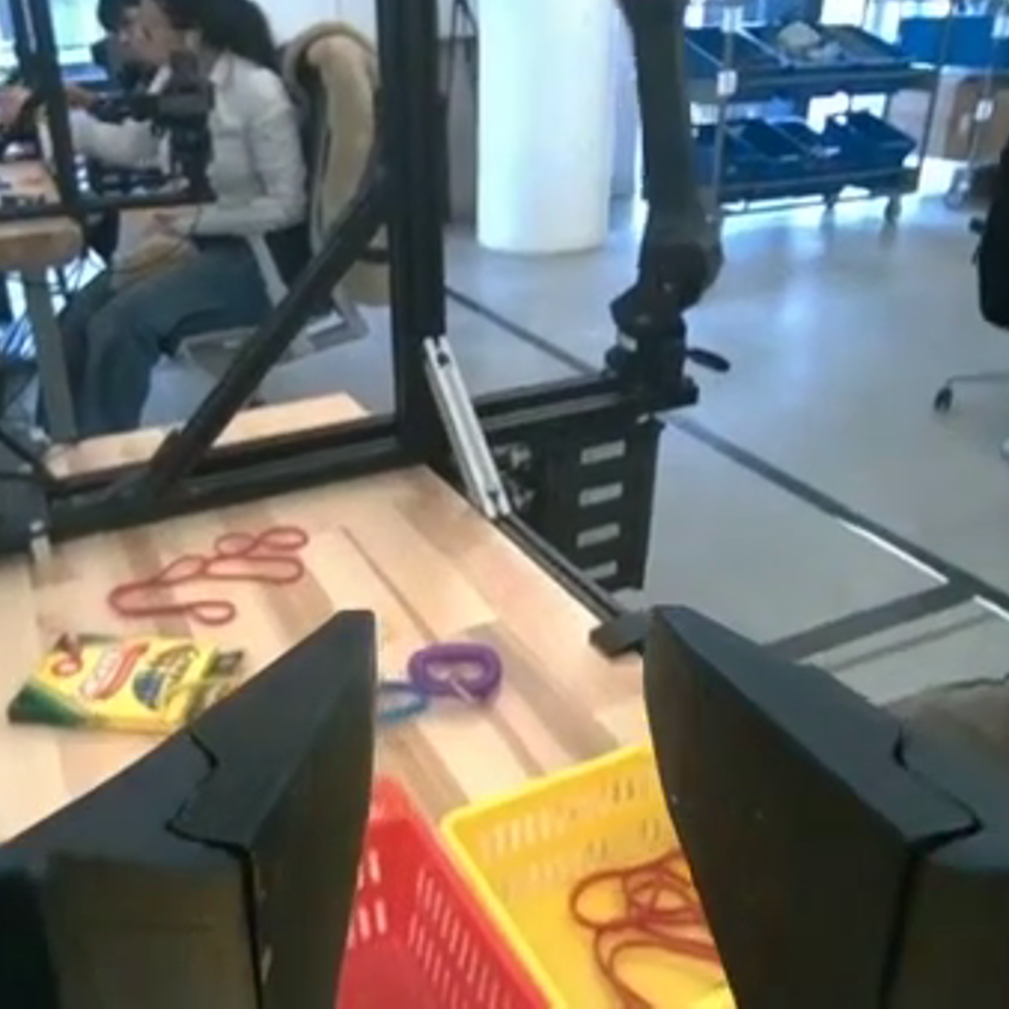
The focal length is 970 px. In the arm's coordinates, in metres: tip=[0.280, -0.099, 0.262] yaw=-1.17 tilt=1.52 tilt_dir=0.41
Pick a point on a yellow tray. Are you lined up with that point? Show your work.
Yellow tray: at (578, 825)
Where the gripper would land, going straight down: below the picture
Offset right in the picture ≈ 0.037 m
Offset up in the picture ≈ 0.224 m
Picture right, in the arm's axes = (cos(yaw), sin(yaw)) = (cos(-1.17), sin(-1.17)) = (0.390, -0.921)
Picture up, in the arm's axes = (-sin(yaw), cos(yaw)) = (0.921, 0.390)
Move = offset right * picture right + offset up * picture up = 0.037 * (0.390, -0.921) + 0.224 * (0.921, 0.390) = (0.221, 0.053) m
Goal = tip + move = (0.280, -0.099) + (0.221, 0.053) = (0.501, -0.046) m
Distance to move = sqrt(0.221^2 + 0.053^2) = 0.227 m
Lined up (within 0.02 m)? 0.227 >= 0.02, so no
